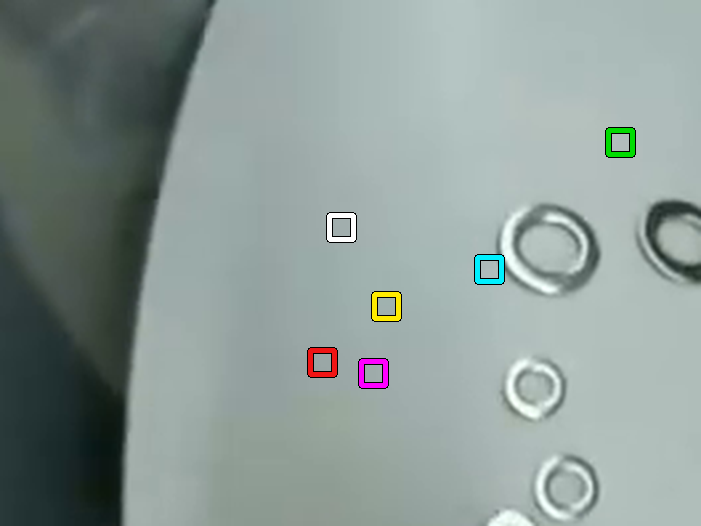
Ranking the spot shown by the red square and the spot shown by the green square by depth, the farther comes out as the spot shown by the green square.
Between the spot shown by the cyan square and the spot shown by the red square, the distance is 6.3 cm.
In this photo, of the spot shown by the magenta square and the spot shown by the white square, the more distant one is the spot shown by the white square.
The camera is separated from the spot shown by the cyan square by 18.4 cm.
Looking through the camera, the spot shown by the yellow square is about 18.3 cm away.
